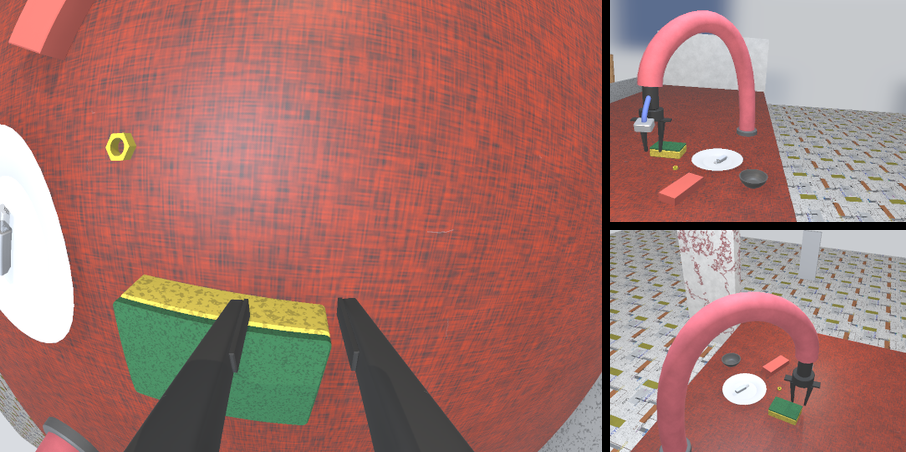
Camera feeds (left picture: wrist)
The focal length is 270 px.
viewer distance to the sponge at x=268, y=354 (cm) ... 10.4
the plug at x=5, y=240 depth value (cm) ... 10.8
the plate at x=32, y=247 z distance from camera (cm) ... 11.9
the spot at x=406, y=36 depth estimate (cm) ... 9.8
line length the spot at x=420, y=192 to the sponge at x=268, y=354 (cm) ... 9.9
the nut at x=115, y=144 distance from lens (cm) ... 10.6
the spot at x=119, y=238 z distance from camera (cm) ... 12.2
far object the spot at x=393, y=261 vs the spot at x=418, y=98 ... spot at x=393, y=261
